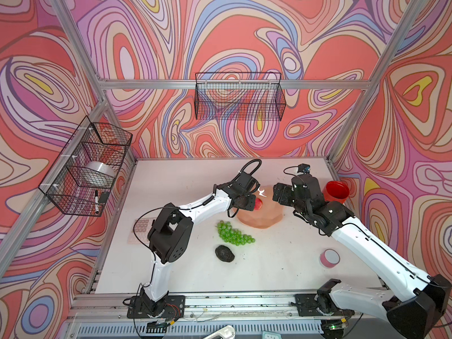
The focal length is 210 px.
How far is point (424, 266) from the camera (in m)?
0.694
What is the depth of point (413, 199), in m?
0.731
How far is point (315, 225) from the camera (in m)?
0.539
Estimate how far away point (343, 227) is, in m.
0.494
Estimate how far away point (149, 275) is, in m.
0.595
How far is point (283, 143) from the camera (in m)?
1.207
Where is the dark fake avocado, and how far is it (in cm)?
(222, 252), 82.8 cm
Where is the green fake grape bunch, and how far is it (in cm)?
(226, 232), 87.8 cm
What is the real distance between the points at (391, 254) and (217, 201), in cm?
42.5
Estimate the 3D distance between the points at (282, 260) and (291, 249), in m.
0.071
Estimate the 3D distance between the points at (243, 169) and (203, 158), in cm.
56.7
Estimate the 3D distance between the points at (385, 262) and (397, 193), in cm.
50.4
